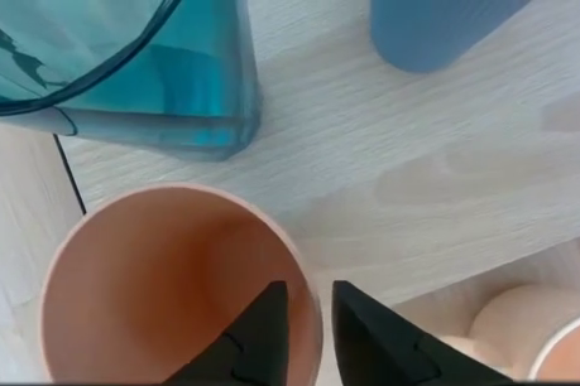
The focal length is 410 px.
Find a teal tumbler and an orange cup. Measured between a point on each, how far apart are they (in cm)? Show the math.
Teal tumbler: pixel (125, 71), depth ≈ 8.1 cm
Orange cup: pixel (167, 260), depth ≈ 16.2 cm
Offset in the image plane ≈ 4.5 cm
Depth offset = 16.2 - 8.1 = 8.1 cm
Total distance = √(offset in the image plane² + depth offset²) = √(4.5² + 8.1²) = 9.3 cm
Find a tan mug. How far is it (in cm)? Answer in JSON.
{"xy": [552, 334], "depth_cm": 17.3}
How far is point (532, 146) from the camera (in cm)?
21.6
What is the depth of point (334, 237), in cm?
22.8
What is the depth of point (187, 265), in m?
0.181
